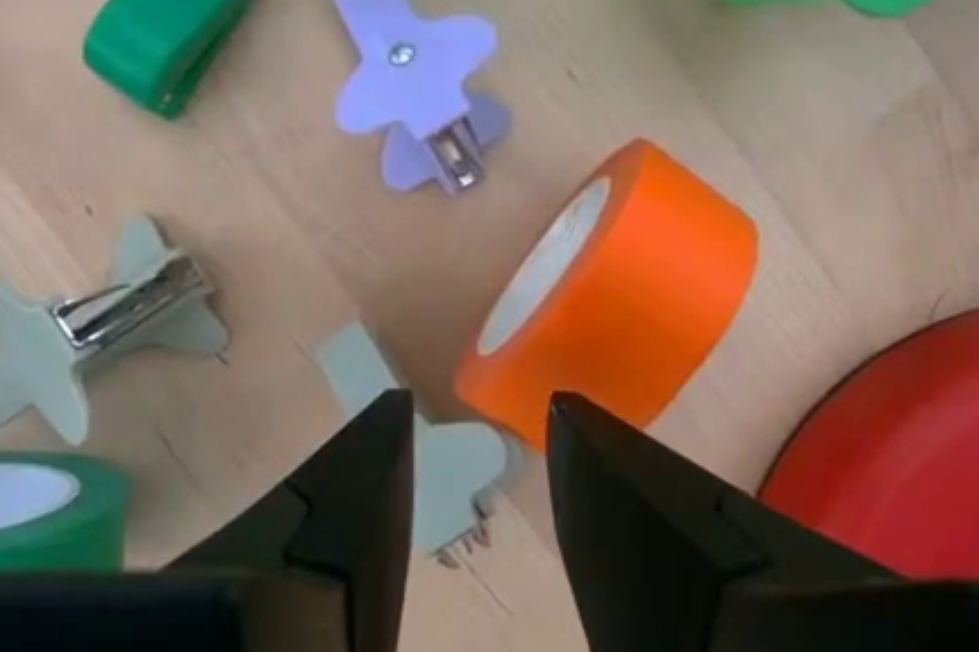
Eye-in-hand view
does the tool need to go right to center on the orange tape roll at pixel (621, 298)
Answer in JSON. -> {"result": true}
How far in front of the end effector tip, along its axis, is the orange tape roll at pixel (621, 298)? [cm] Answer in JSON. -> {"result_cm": 1.5}
